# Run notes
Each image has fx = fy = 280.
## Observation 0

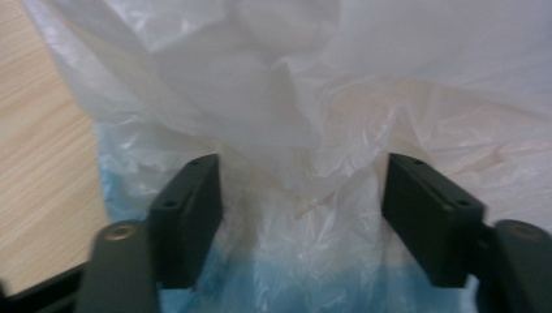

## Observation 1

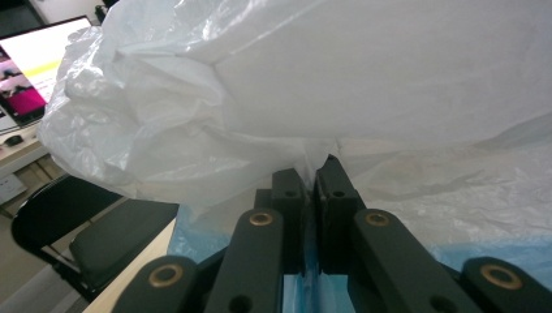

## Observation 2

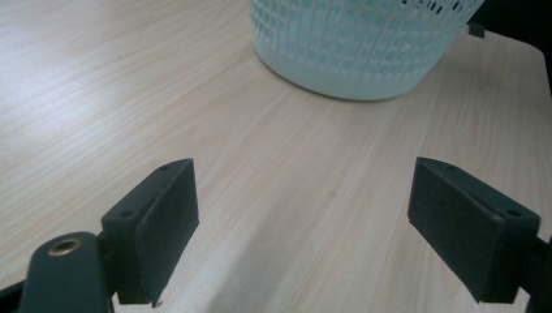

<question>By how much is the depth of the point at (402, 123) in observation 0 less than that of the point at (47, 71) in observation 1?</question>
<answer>137.3 centimeters</answer>
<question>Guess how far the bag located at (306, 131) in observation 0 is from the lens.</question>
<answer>10.9 centimeters</answer>
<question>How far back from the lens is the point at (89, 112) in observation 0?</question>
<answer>12.3 centimeters</answer>
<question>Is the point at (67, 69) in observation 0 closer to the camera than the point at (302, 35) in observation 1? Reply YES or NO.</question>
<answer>NO</answer>
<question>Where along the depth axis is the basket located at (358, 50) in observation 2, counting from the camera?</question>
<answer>20.8 centimeters</answer>
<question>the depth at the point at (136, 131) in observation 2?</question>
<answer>20.3 centimeters</answer>
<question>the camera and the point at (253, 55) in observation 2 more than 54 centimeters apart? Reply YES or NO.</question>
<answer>NO</answer>
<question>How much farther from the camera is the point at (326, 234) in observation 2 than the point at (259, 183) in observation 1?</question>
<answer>4.9 centimeters</answer>
